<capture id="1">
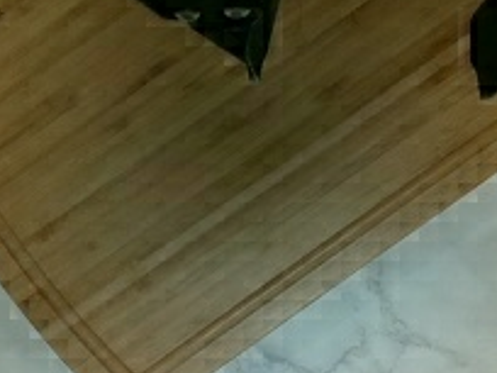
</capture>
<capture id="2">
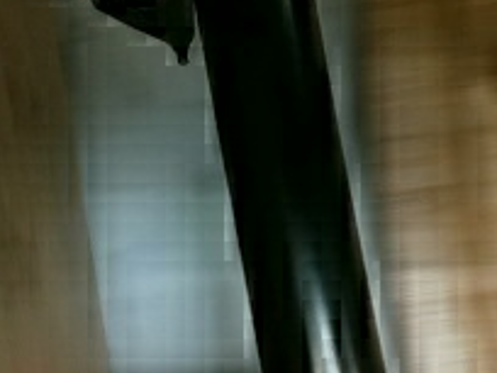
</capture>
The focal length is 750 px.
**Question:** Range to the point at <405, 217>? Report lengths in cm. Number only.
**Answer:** 20

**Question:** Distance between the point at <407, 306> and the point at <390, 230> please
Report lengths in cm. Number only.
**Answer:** 2

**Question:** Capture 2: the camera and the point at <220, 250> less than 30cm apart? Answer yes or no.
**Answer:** yes

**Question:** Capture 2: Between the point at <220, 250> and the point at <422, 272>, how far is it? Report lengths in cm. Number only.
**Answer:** 6

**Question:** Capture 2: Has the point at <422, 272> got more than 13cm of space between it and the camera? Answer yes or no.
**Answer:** yes

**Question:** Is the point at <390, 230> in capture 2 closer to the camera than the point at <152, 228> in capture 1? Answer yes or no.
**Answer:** yes

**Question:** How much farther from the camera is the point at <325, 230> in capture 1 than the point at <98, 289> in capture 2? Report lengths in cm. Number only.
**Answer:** 23

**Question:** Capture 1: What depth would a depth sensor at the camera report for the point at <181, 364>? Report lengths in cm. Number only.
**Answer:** 43

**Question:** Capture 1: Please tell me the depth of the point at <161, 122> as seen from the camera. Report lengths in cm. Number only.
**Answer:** 45

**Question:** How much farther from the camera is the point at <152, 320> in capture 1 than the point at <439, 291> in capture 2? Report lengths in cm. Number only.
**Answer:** 24

